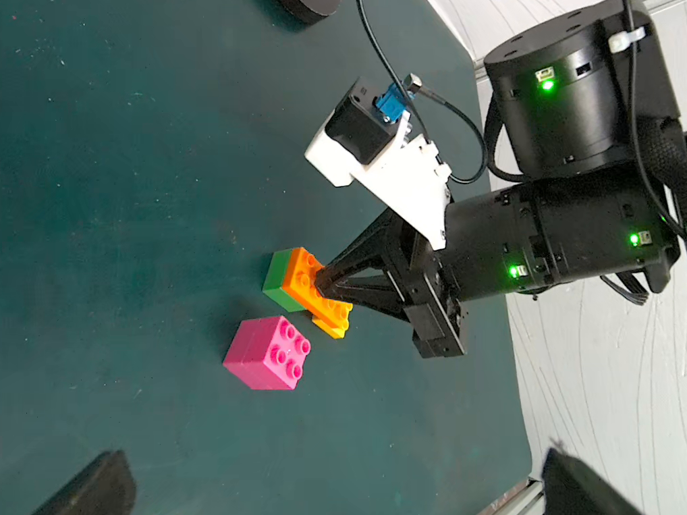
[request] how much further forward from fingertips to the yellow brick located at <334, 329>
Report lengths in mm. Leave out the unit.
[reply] 220
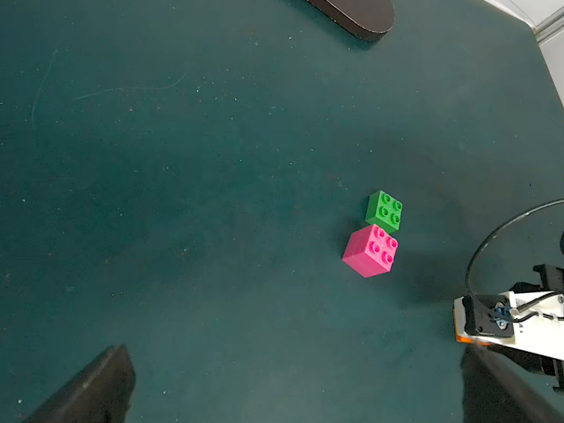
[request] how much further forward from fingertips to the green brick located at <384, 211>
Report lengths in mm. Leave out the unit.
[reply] 254
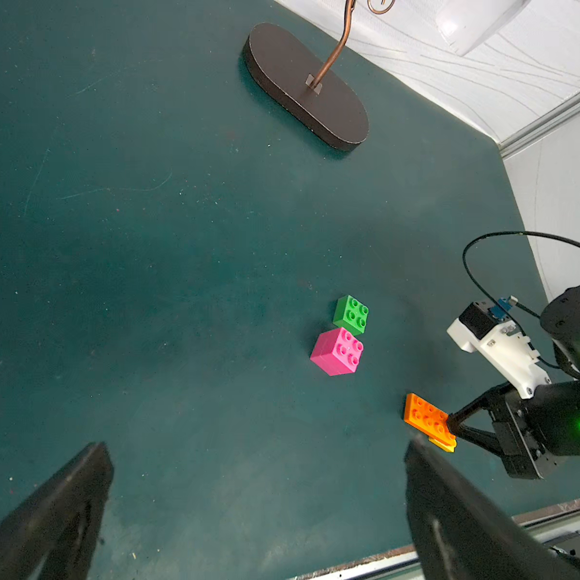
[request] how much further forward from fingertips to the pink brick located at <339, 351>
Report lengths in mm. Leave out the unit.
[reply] 190
